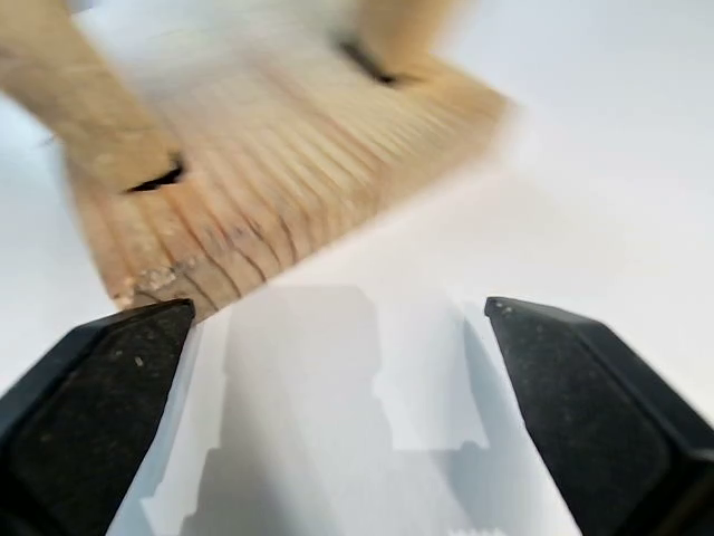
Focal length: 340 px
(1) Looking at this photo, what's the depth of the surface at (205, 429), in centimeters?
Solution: 9.8 cm
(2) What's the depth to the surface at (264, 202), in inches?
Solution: 4.2 in
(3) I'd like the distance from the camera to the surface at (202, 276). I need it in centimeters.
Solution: 10.3 cm
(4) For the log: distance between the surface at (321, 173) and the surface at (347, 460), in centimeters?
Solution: 8.8 cm
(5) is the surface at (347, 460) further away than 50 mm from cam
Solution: yes
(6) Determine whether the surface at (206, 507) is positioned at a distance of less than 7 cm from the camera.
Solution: no
